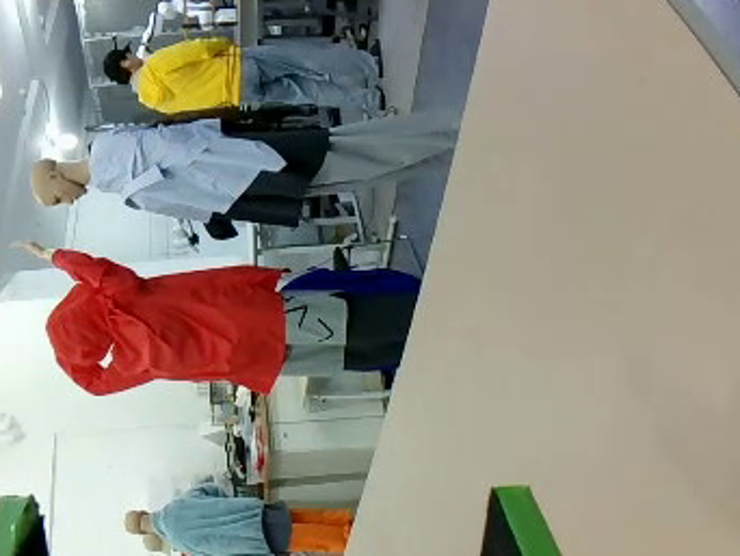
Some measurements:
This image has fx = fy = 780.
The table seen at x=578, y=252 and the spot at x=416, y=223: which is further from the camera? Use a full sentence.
Ranking the table seen at x=578, y=252 and the spot at x=416, y=223 by depth, the farther comes out as the spot at x=416, y=223.
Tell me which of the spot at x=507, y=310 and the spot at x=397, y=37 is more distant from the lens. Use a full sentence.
Out of the spot at x=507, y=310 and the spot at x=397, y=37, the one further from the camera is the spot at x=397, y=37.
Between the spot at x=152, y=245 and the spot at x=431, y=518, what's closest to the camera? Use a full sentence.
Checking the spot at x=152, y=245 against the spot at x=431, y=518, the one with less depth is the spot at x=431, y=518.
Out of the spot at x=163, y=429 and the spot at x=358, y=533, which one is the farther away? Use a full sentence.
As for the spot at x=163, y=429 and the spot at x=358, y=533, the farther away is the spot at x=163, y=429.
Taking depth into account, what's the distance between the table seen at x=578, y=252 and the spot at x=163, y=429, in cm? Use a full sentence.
As the crow flies, the table seen at x=578, y=252 to the spot at x=163, y=429 is 532 cm.
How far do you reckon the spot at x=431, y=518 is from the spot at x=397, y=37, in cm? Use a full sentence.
As the crow flies, the spot at x=431, y=518 to the spot at x=397, y=37 is 350 cm.
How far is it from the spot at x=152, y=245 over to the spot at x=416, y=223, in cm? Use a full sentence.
Going straight from the spot at x=152, y=245 to the spot at x=416, y=223 covers 178 cm.
